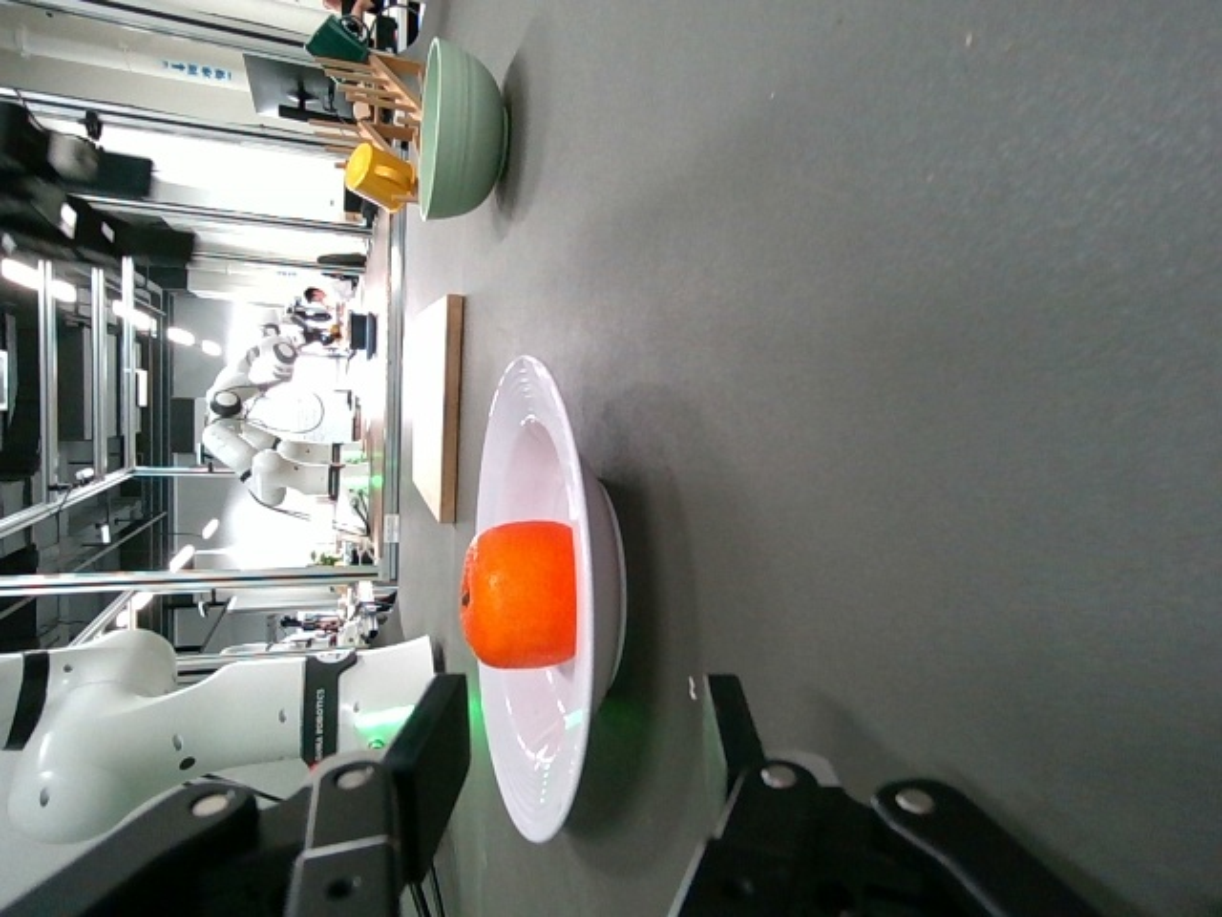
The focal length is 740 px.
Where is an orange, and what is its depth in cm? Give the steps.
Location: (520, 595)
Endpoints: (519, 522), (519, 667)
Size in pixels = 667 - 522 = 145 px
Actual size ≈ 6.2 cm
Distance = focal length × actual size / size in pixels = 740 × 6.2 / 145 = 31.6 cm
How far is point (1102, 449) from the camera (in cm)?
12.3
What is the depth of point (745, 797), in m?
0.109
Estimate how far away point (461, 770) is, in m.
0.159
